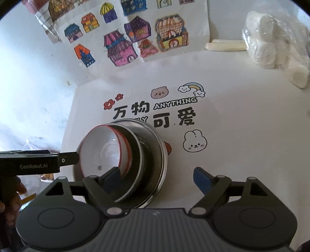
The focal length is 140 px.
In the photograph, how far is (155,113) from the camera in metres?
0.28

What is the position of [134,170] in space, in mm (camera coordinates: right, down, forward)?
(-30, 47, 175)

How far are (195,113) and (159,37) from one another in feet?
0.73

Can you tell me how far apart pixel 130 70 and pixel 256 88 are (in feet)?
1.08

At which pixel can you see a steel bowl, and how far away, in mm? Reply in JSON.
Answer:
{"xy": [159, 153], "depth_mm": 207}

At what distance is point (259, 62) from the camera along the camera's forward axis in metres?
0.25

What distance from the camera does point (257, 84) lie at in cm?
24.5

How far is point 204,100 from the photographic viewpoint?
0.26 metres

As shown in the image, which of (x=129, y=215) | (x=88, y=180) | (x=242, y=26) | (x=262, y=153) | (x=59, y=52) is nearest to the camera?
(x=129, y=215)

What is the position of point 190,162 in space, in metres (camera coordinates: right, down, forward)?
(0.052, 0.045, 0.221)

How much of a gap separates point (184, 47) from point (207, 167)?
308mm

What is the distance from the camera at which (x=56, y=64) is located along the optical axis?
1.039 ft

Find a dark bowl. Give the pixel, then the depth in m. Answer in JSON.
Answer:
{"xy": [138, 155], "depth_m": 0.183}

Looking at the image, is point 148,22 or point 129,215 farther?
point 148,22

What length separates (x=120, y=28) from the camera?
26.9cm

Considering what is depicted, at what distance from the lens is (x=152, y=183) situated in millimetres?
186

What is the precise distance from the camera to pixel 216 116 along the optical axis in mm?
242

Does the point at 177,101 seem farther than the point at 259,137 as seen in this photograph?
Yes

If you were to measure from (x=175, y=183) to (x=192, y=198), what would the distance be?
0.112 ft
